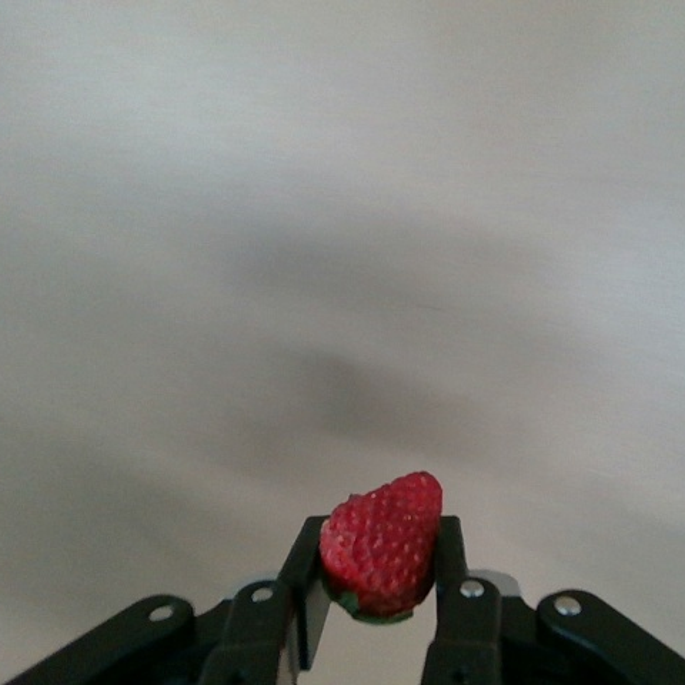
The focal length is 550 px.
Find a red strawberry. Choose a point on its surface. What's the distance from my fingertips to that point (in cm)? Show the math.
Where the fingertips would meet: at (382, 545), depth ≈ 16.4 cm
Red strawberry: at (378, 535), depth ≈ 13.7 cm
Forward = object depth - fingertip depth = 13.7 - 16.4 = -2.7 cm
Right of the fingertips ≈ 0.1 cm
Down from the fingertips ≈ -1.2 cm
Straight-line distance = √(forward² + right² + down²) = √((-2.7)² + 0.1² + (-1.2)²) = 3.0 cm
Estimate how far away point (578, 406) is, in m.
0.237
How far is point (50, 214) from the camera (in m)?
0.272
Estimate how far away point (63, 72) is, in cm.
26.0
